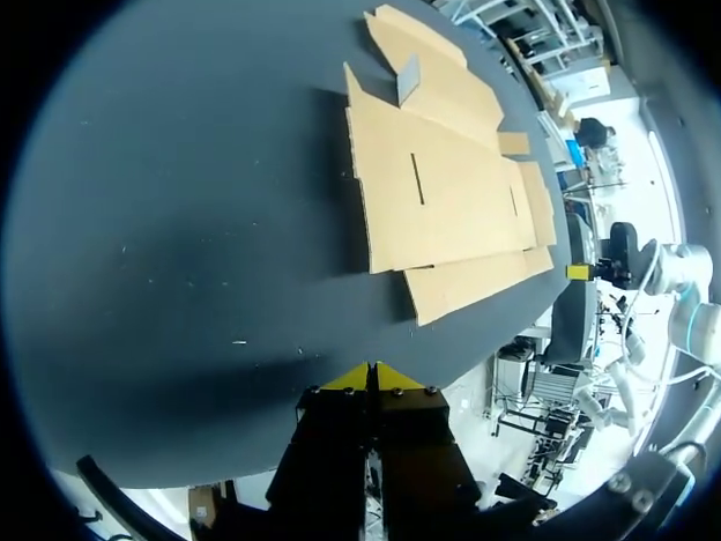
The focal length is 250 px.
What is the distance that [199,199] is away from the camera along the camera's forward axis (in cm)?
9.7

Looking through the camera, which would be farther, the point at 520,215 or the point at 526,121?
the point at 526,121

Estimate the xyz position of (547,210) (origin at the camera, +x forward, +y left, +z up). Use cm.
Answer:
(27.7, -27.7, 9.3)

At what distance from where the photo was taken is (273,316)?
0.377ft

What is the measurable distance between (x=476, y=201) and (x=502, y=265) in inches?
2.99

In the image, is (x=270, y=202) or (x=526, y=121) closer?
(x=270, y=202)

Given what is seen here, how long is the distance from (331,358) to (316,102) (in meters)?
0.163

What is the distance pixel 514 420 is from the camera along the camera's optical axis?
1611 mm

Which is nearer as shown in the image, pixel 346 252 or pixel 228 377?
pixel 228 377

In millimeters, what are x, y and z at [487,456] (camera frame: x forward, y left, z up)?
(1607, -1217, -1808)

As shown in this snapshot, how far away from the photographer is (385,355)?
0.487ft

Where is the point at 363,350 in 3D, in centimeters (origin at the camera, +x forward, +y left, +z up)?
(14.0, -0.2, -4.8)

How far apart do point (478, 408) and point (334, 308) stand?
6.321 ft

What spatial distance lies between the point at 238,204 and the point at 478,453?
2461 millimetres

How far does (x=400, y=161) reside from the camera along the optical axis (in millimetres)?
166

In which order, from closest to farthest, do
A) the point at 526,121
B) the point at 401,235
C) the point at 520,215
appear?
the point at 401,235 → the point at 520,215 → the point at 526,121

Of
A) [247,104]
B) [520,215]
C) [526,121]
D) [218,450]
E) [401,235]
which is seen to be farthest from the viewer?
[526,121]

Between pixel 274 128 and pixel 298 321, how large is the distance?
0.111m

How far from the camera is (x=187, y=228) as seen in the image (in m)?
0.094

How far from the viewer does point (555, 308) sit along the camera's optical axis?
0.906 m

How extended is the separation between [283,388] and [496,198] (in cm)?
28.1

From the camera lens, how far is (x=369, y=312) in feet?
0.473

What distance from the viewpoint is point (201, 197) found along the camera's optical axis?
3.86 inches
